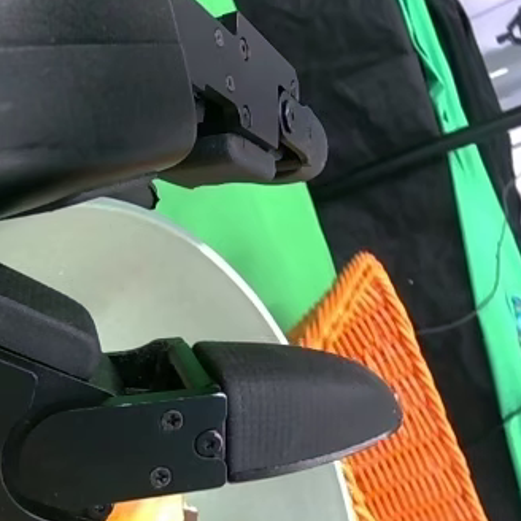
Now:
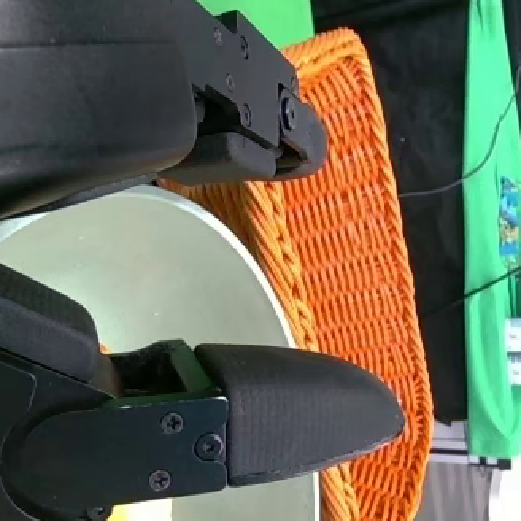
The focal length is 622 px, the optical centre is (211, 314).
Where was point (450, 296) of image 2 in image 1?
[488, 423]
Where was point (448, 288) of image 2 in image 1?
[485, 415]
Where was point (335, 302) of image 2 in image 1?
[393, 494]
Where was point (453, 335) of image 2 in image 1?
[500, 461]
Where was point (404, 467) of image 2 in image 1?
out of view
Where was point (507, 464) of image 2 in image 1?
out of view
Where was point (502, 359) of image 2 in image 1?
out of view
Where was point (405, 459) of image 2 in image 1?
out of view
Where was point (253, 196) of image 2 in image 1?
hidden
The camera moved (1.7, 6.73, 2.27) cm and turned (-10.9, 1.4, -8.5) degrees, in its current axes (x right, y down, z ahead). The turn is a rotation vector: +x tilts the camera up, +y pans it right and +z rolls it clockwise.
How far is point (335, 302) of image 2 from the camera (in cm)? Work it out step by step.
In image 1: (393, 494)
Lens distortion: small
With the camera's turn undone = (393, 494) rotated by (10.9, -1.4, 8.5) degrees = (351, 393)
Parallax in y = 393 − 302 = 91 px
Pixels from centre = 393 − 314 = 79 px
Depth = (focal length × move down − pixels from centre × move ahead) / parallax = (622 × 6.73 − 79 × 2.27) / 91 = (4186.06 − 179.33) / 91 = 4006.73 / 91 = 44.0 cm
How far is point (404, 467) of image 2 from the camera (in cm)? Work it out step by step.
In image 1: out of view, so can't triangulate
Depth by eye ≈ 42.0 cm
